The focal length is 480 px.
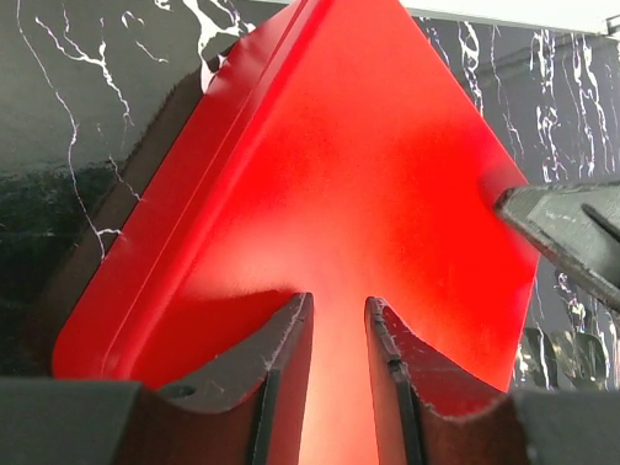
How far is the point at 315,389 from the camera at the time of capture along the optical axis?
156mm

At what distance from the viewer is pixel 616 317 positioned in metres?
0.53

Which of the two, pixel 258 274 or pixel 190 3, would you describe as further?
pixel 190 3

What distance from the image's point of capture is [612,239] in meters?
0.20

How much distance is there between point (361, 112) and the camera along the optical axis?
0.17 meters

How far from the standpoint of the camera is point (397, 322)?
119mm

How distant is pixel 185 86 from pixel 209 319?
116 millimetres

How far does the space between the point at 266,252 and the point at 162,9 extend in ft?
0.41

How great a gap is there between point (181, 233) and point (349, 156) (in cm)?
6.5

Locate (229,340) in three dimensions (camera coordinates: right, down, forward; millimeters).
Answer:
(-23, 31, 138)

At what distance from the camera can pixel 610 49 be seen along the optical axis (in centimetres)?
57.2

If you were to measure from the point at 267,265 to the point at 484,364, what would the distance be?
0.13 meters

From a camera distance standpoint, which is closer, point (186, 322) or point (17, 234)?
point (186, 322)

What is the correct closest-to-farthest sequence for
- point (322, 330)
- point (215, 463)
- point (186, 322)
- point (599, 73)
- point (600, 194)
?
point (215, 463), point (186, 322), point (322, 330), point (600, 194), point (599, 73)

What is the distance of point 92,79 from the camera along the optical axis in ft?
0.61

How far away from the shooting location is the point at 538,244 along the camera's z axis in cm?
20.7

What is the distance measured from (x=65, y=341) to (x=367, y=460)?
111 mm

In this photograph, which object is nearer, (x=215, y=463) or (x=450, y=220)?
(x=215, y=463)

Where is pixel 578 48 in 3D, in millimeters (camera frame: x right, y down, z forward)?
(293, -200, 505)

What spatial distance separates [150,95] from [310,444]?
14.7 cm

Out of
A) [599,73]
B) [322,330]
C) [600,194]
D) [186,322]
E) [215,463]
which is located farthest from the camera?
[599,73]

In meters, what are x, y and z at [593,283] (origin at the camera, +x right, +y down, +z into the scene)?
(0.126, 0.023, 0.203)

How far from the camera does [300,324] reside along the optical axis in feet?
0.40
